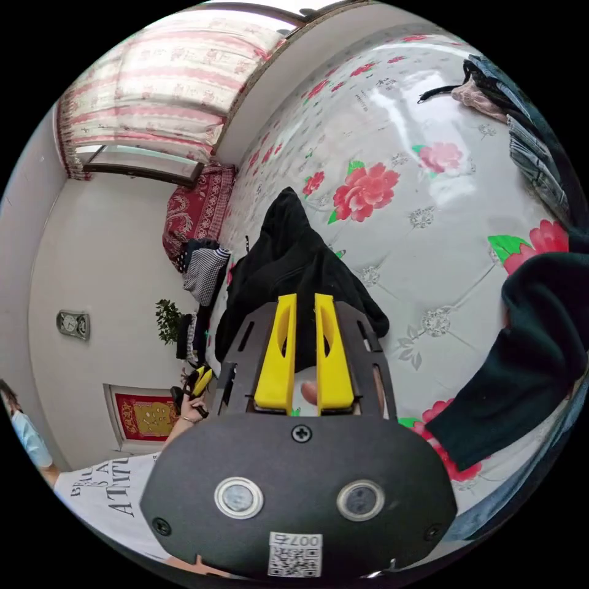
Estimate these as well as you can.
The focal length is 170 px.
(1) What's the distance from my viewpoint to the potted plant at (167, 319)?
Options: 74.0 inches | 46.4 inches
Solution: 46.4 inches
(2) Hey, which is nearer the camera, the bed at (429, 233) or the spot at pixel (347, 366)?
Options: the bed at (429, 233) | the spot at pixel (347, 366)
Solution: the spot at pixel (347, 366)
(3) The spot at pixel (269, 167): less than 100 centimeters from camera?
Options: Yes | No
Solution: Yes
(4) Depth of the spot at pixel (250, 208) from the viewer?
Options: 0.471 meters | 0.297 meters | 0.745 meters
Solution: 0.745 meters
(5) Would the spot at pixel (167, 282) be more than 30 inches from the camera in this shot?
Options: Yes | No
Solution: Yes
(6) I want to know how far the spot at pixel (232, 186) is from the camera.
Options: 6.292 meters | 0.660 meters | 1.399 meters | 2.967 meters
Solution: 1.399 meters
